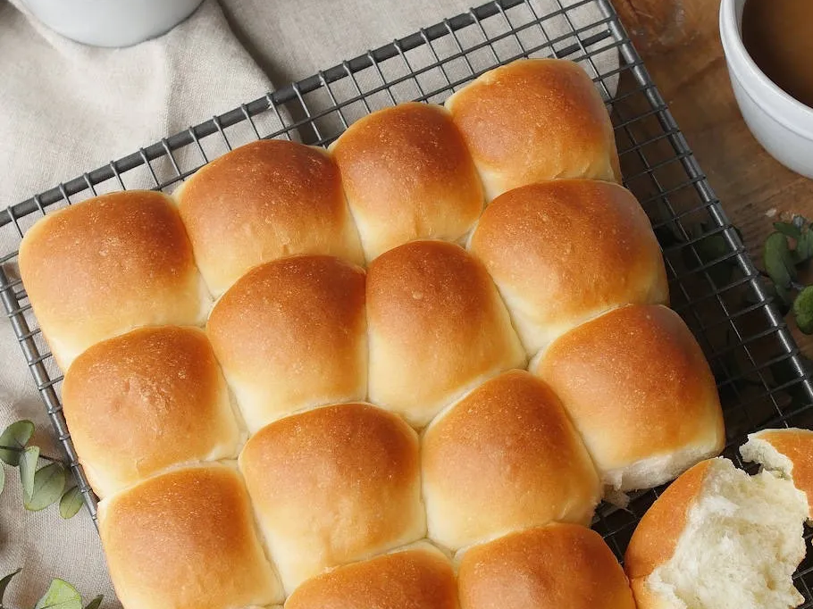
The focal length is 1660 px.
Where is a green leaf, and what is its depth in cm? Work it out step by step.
Pixel: (779, 261)
Edge pixels: (773, 235), (785, 288)
Apparent span = √((785 - 773)² + (288 - 235)²) = 54 px
Actual span ≈ 2.0 cm
Depth = focal length · actual span / apparent span = 1660 · 2.0 / 54 = 61.5 cm
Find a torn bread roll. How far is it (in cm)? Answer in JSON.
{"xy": [757, 543], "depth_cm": 52.9}
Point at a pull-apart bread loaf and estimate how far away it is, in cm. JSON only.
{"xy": [373, 419], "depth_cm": 53.1}
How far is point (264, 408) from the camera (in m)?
0.538
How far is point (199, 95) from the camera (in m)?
0.649
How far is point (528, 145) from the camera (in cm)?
56.4
